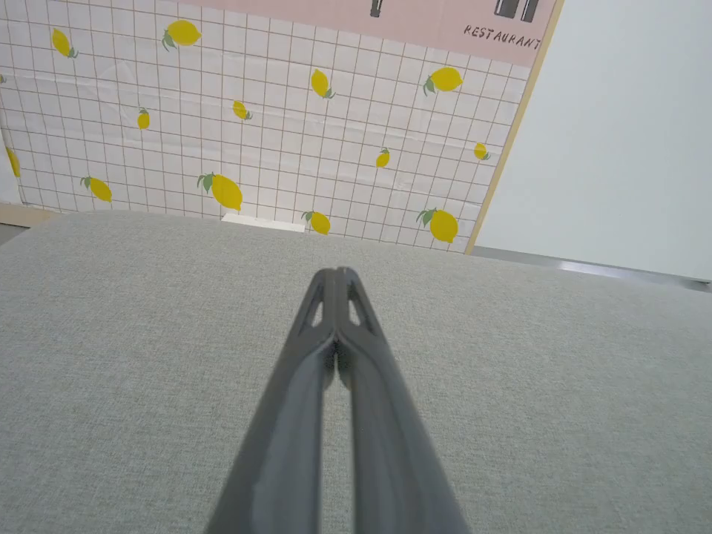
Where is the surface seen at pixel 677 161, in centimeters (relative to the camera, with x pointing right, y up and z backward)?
(97.2, 32.1, -115.1)

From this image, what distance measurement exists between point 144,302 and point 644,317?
53.2cm

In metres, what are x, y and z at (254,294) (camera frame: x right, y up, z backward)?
(-0.095, -0.025, -0.335)

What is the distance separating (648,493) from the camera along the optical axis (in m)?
0.244

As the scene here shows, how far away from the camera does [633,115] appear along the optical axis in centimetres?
107.2

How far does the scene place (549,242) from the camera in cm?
127.6

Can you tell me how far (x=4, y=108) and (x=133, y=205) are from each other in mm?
379

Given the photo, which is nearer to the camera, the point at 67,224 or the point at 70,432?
the point at 70,432

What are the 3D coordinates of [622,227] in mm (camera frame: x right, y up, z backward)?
(872, 132, -1260)

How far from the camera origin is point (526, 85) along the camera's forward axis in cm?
86.0

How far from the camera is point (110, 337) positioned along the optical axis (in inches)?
10.19

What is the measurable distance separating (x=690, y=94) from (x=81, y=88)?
5.298 feet

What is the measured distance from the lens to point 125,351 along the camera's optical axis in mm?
250

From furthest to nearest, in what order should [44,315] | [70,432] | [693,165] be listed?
[693,165], [44,315], [70,432]

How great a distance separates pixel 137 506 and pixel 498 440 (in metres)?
0.218

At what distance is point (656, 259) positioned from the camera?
1333 millimetres

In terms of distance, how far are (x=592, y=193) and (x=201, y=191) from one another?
1174mm

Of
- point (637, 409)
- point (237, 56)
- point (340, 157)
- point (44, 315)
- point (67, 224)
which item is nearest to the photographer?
point (44, 315)

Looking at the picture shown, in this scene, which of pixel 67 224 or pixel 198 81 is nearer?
pixel 67 224

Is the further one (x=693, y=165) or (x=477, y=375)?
(x=693, y=165)

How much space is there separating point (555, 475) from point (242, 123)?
87.8cm

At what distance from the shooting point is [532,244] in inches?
50.23

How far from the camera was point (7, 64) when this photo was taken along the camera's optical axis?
2.420 ft
